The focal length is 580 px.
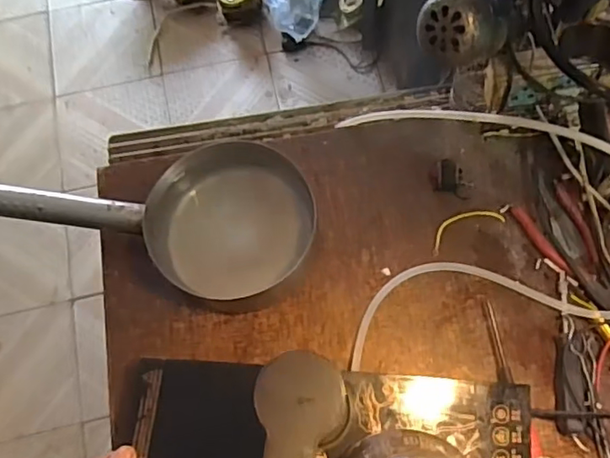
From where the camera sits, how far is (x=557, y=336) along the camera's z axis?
22.88 inches

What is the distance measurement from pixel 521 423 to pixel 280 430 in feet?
0.937

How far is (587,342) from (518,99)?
0.263 m

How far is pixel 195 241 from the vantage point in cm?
61.3

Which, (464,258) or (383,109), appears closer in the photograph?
(464,258)

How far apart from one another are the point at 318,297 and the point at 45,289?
1.080 metres

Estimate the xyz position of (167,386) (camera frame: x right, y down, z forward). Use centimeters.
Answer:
(-12.8, 15.0, 55.7)

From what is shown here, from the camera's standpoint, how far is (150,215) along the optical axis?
58.2 centimetres

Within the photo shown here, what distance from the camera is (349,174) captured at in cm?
66.8

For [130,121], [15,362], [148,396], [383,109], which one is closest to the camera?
[148,396]

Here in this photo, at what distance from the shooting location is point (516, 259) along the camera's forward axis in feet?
2.022

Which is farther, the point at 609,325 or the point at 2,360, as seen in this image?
the point at 2,360

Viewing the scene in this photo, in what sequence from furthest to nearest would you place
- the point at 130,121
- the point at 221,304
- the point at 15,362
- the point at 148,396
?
the point at 130,121 → the point at 15,362 → the point at 221,304 → the point at 148,396

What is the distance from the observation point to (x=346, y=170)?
67.0 centimetres

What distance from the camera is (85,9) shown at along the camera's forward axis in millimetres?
1776

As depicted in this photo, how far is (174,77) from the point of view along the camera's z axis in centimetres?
170.8

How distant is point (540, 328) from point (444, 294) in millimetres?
108

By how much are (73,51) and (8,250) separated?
23.64 inches

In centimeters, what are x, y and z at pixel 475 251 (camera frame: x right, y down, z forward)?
(19.1, 2.5, 62.3)

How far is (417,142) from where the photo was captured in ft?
2.218

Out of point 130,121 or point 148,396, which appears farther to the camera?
point 130,121

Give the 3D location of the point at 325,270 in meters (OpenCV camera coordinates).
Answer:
(0.024, 0.045, 0.626)

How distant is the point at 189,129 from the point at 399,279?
0.315 m
